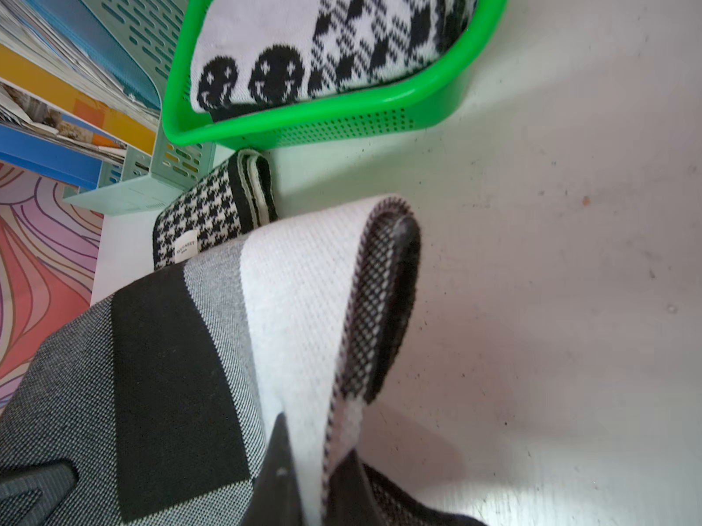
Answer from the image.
**Question:** How far from the surface at 500,156 is the surface at 526,308?
**Answer:** 4.7 inches

**Question:** Depth reading at the surface at 29,31?
**Answer:** 10.0 inches

**Question:** If I'm looking through this camera, how far away is the surface at 118,158?
**Answer:** 16.3 inches

**Question:** Depth of the surface at 595,177 from the viewer?
**Answer:** 9.2 inches

**Question:** Estimate the distance between the camera and the surface at 500,156.
**Answer:** 10.4 inches

**Question:** Please tell me the depth of the surface at 544,403 as seen from the camera.
**Answer:** 8.7 inches

**Question:** What is the direct line distance between the surface at 118,158 and the surface at 29,31?
**Answer:** 6.9 inches

**Question:** Which has the lower depth value, the surface at 526,308 or the surface at 238,62?
**Answer:** the surface at 526,308

